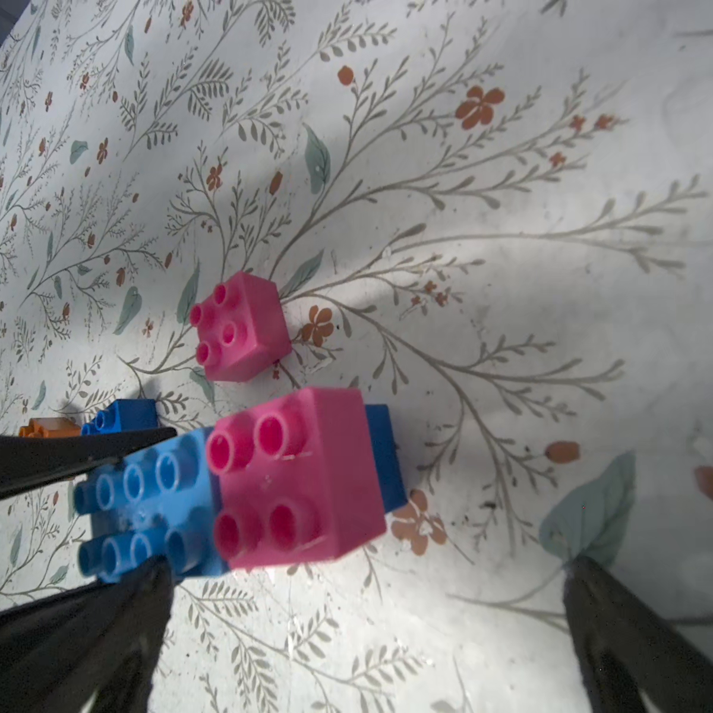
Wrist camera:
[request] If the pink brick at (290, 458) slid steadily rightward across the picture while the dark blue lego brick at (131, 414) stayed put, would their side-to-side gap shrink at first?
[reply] no
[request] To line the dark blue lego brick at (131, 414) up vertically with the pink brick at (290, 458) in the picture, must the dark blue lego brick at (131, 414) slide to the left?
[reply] no
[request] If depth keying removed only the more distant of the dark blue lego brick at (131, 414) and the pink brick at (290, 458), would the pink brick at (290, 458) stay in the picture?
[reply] yes
